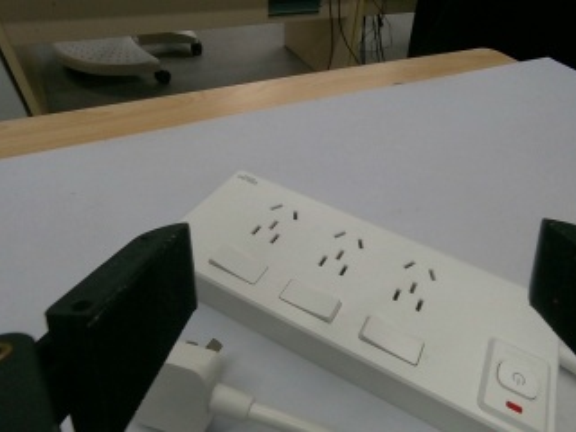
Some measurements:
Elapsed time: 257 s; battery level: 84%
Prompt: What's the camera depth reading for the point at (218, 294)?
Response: 208 mm.

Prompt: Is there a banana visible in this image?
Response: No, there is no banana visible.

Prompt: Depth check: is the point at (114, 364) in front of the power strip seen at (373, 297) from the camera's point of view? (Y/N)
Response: Y.

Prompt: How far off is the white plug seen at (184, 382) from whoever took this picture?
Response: 159 mm.

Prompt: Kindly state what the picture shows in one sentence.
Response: The picture shows a white multi-outlet power strip on a light-coloured work surface, viewed between the dark fingers of a gripper.

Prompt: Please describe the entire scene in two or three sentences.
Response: A white power strip with three outlets, rocker switches and a power button lies on a pale surface, with a white plug and cable beside it. Dark gripper fingers appear at the left and right edges of the image. In the background are a wooden edge, a white object on casters and some hanging cables.

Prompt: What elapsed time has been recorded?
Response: The recorded elapsed time is 257 s.

